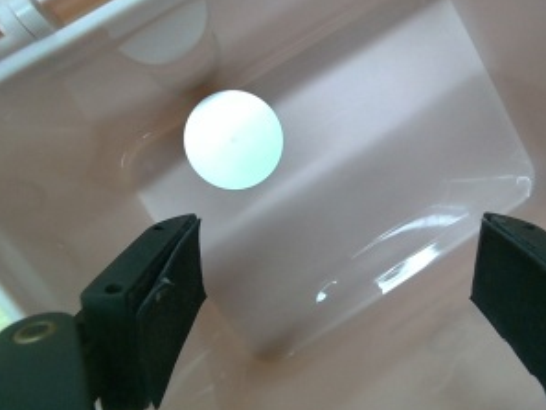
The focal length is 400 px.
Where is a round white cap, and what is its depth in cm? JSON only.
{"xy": [234, 138], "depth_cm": 15.9}
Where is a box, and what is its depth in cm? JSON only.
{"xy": [388, 221], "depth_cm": 23.2}
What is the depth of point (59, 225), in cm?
12.6
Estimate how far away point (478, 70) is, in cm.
22.8
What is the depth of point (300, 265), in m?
0.23
